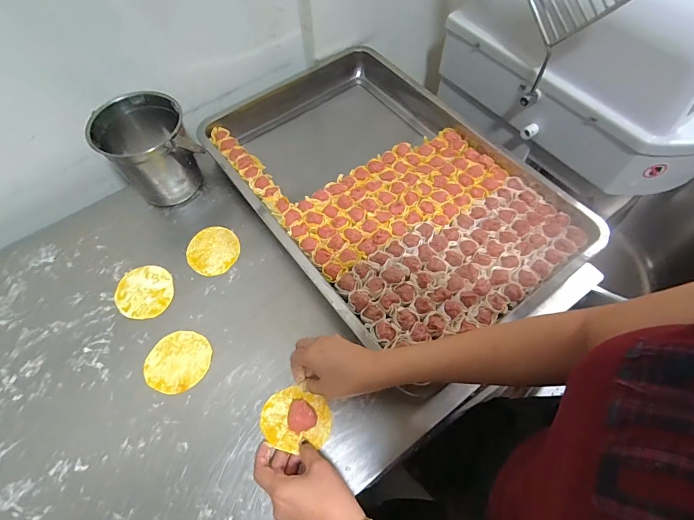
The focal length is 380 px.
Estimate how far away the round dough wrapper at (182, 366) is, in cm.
51.6
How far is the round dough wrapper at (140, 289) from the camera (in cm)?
56.6
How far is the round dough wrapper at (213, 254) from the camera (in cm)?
60.1
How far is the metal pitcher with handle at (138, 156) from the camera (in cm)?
61.6
